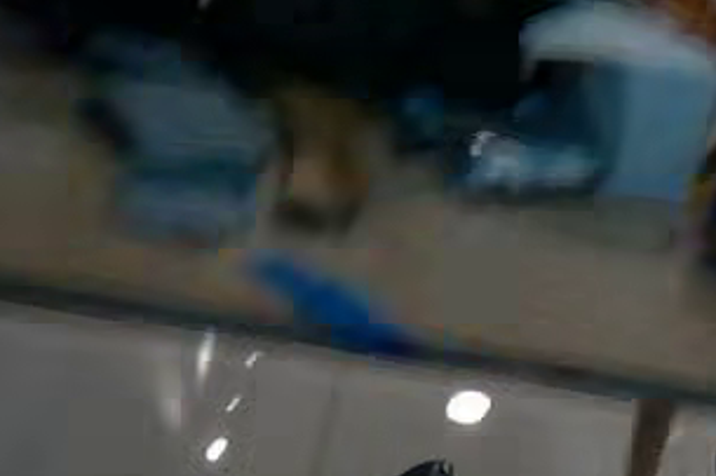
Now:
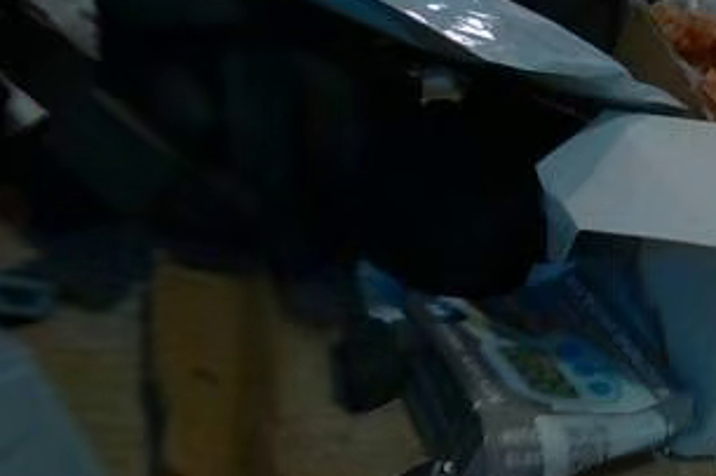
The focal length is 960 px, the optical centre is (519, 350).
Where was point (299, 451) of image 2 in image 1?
[369, 168]
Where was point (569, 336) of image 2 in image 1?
[536, 132]
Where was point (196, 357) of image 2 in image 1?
[311, 121]
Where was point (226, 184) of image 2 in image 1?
[333, 32]
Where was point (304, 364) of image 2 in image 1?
[373, 137]
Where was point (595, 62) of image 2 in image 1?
out of view
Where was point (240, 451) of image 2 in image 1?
[337, 160]
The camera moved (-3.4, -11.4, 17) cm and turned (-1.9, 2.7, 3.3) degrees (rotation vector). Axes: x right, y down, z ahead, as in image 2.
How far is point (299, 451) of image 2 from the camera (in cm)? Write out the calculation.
In image 1: (369, 168)
Lens distortion: small
Corrected for the turn = (369, 168) rotated by (1.9, -2.7, -3.3) degrees = (310, 143)
Parallax in y = 143 − 451 = -308 px
Pixels from centre = 143 − 350 = -207 px
Depth = (focal length × move down − pixels from centre × move ahead) ÷ parallax = (960 × (-11.4) − (-207) × 17) ÷ (-308) = (-10944 − (-3519)) ÷ (-308) = -7425 ÷ (-308) = 24.1 cm
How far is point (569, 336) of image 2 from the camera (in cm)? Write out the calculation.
In image 1: (536, 132)
Lens distortion: small
Corrected for the turn = (536, 132) rotated by (1.9, -2.7, -3.3) degrees = (477, 99)
Parallax in y = 99 − 336 = -237 px
Pixels from centre = 99 − 350 = -251 px
Depth = (focal length × move down − pixels from centre × move ahead) ÷ parallax = (960 × (-11.4) − (-251) × 17) ÷ (-237) = (-10944 − (-4267)) ÷ (-237) = -6677 ÷ (-237) = 28.2 cm
